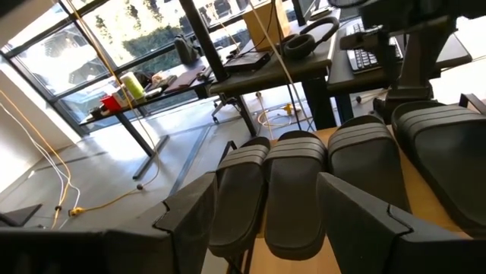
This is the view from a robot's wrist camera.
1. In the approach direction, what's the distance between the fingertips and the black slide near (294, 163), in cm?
I'd say 24 cm.
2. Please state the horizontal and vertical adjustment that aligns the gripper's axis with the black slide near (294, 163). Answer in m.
It's 0.06 m right and 0.10 m down in the gripper's frame.
